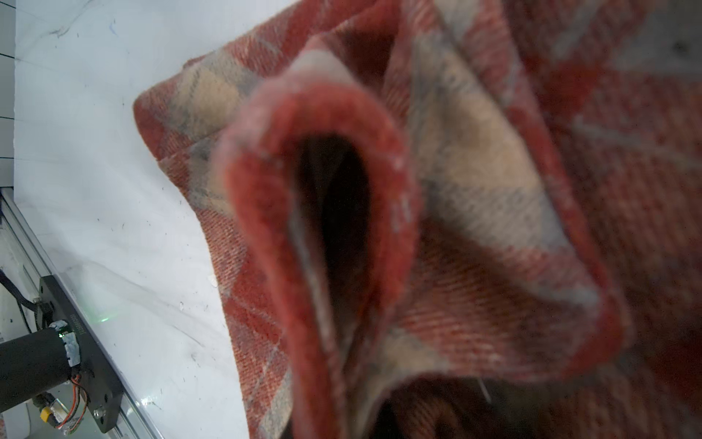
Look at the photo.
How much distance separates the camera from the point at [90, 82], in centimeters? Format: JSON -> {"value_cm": 22.7}
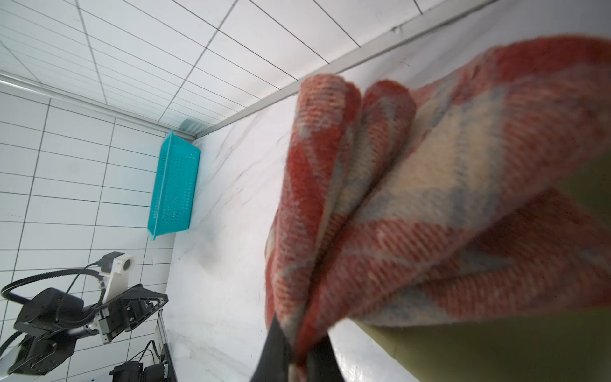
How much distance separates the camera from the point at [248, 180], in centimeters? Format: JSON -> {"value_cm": 44.8}
